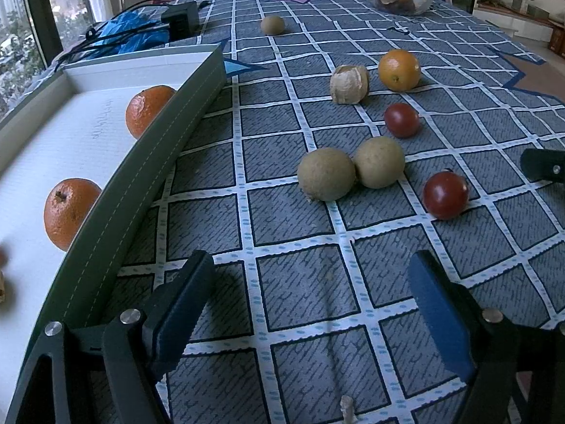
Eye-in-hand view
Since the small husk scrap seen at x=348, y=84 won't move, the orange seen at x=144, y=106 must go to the right in the image to meet it.
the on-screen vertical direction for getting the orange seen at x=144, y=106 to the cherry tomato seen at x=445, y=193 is down
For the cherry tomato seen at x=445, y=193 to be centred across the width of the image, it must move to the left.
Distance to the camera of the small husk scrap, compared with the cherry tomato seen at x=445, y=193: farther.
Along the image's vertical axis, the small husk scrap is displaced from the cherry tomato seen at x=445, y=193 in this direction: up.
